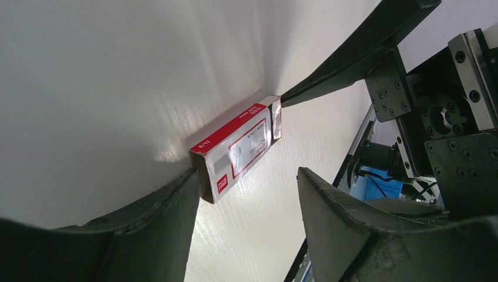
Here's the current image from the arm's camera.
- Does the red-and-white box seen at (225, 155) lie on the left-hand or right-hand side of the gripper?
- left
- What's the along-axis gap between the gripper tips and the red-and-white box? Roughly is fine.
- 1 centimeter
